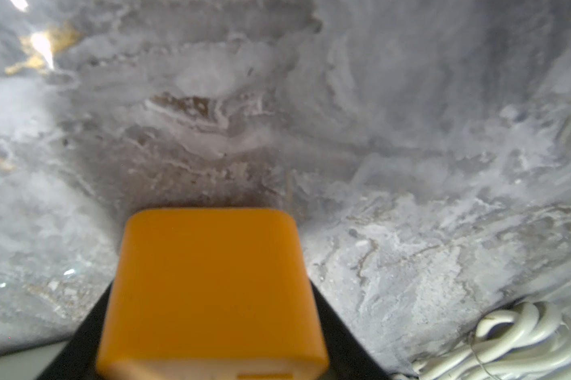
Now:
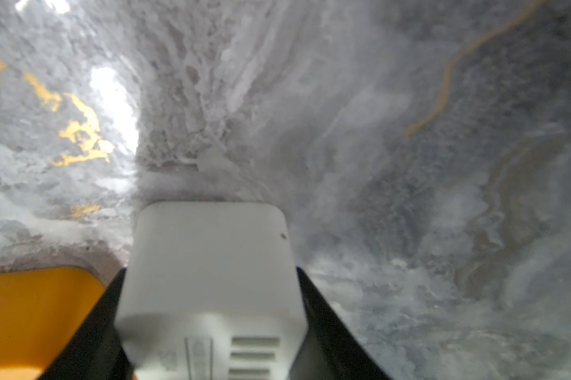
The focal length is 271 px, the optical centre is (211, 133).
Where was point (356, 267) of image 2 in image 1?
[454, 129]
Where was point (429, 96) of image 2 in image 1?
out of view
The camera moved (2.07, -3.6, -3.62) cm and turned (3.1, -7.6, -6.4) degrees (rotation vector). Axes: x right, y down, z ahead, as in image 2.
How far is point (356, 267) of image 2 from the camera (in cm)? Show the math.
Match in image 1: (454, 129)
Lens distortion: small, but non-square pixels can throw off triangulation
Depth ≈ 10.0 cm
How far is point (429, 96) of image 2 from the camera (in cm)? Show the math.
Match in image 1: out of view, so can't triangulate
Depth ≈ 6.2 cm
